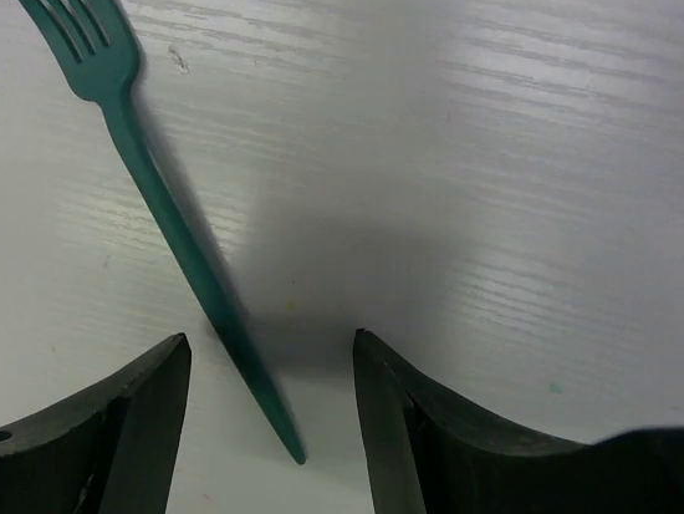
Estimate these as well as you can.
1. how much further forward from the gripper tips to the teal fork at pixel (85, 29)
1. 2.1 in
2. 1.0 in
1
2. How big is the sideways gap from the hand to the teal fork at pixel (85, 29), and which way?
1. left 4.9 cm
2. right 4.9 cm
1
